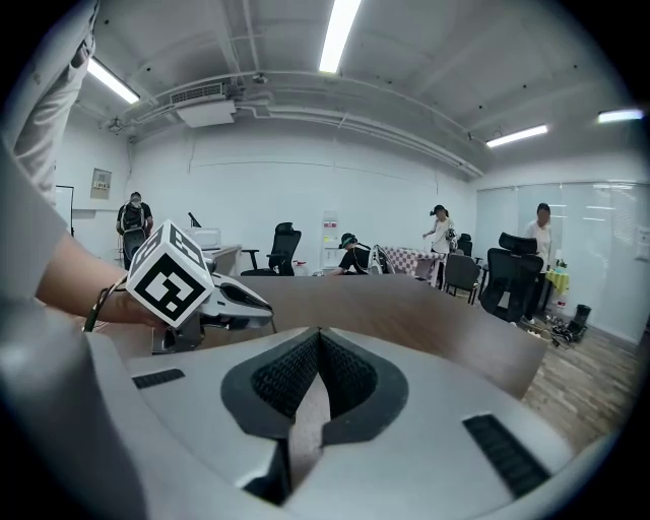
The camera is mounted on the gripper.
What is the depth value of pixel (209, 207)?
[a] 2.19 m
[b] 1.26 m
a
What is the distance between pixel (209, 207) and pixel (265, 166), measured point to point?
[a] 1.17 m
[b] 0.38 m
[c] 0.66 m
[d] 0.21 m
a
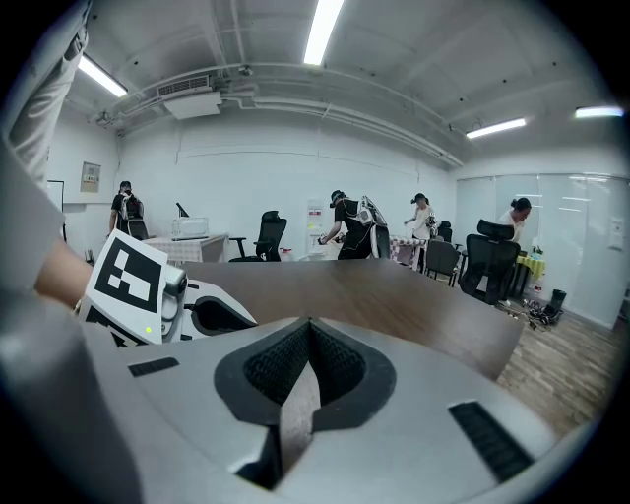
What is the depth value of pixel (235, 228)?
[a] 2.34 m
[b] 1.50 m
a
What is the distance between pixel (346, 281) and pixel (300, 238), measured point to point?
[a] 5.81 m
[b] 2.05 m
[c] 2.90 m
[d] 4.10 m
b
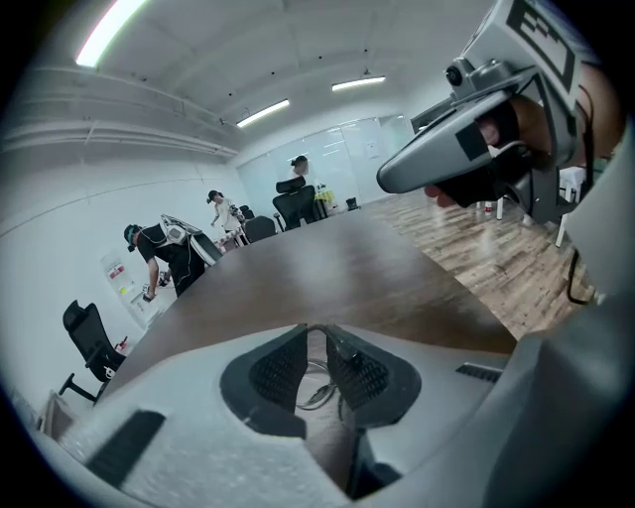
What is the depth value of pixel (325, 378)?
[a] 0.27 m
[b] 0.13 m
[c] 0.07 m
b
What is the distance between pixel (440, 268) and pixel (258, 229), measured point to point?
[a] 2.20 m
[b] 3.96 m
a
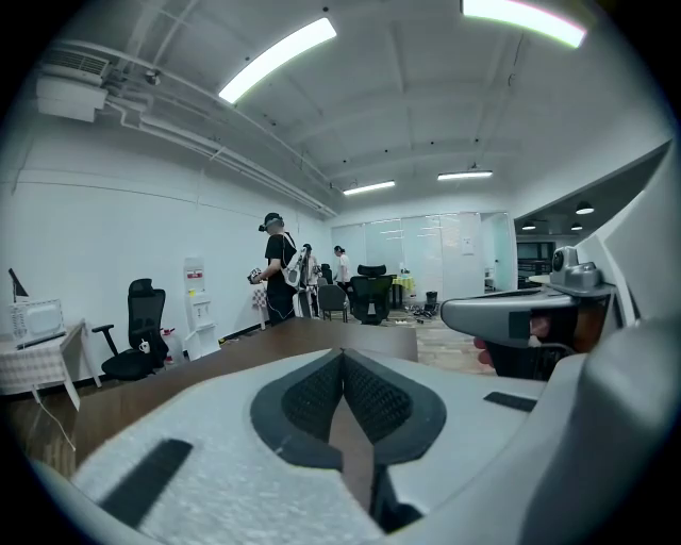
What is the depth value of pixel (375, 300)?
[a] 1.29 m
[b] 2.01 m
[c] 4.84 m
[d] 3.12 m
b
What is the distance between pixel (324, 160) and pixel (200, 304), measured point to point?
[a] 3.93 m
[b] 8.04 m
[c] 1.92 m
a
